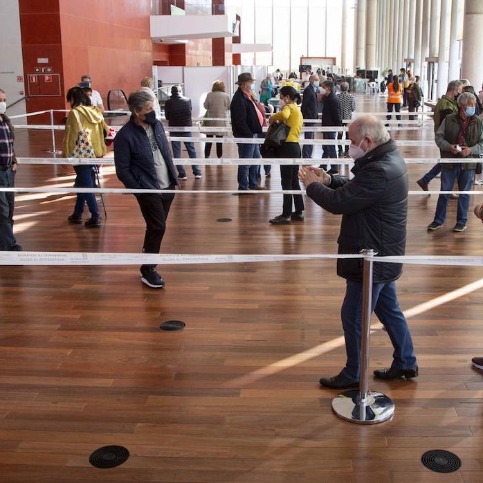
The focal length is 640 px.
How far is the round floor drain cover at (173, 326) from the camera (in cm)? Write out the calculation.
Opposite edges: (159, 326), (185, 325)
True size ≈ 19.9 cm
Apparent size = √((185 − 159)² + (326 − 325)²) = 26 px
Depth = focal length × true size ÷ apparent size = 640 × 19.9 ÷ 26 = 489.8 cm
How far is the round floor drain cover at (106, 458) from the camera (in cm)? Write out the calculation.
Opposite edges: (88, 459), (130, 454)
True size ≈ 20.8 cm
Apparent size = √((130 − 88)² + (459 − 454)²) = 42 px
Depth = focal length × true size ÷ apparent size = 640 × 20.8 ÷ 42 = 317.0 cm
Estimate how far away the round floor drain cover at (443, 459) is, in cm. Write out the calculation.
Opposite edges: (420, 461), (461, 461)
True size ≈ 20.1 cm
Apparent size = 461 − 420 = 41 px
Depth = focal length × true size ÷ apparent size = 640 × 20.1 ÷ 41 = 313.8 cm
